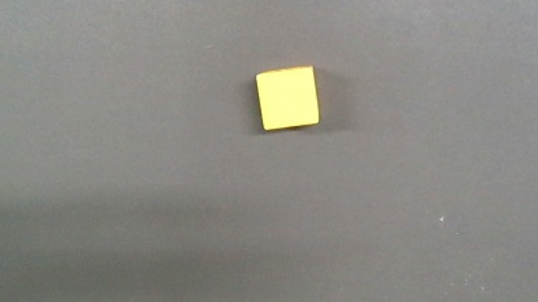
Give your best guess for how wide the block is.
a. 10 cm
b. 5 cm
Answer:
b
